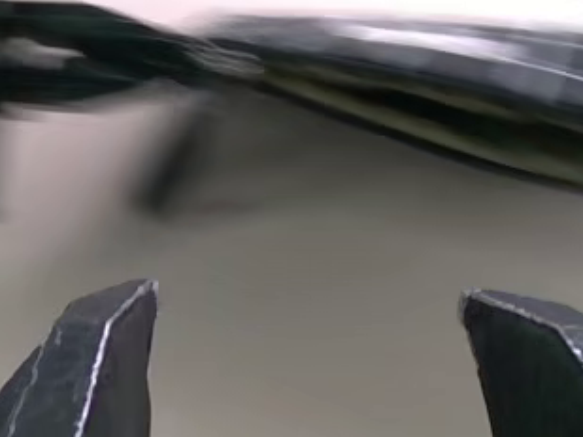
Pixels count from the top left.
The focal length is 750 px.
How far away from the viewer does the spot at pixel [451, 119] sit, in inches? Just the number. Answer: 9.0
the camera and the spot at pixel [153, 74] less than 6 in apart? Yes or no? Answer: No
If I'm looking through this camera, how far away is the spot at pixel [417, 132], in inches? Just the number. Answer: 9.3
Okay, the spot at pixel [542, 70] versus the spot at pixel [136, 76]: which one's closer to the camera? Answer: spot at pixel [542, 70]
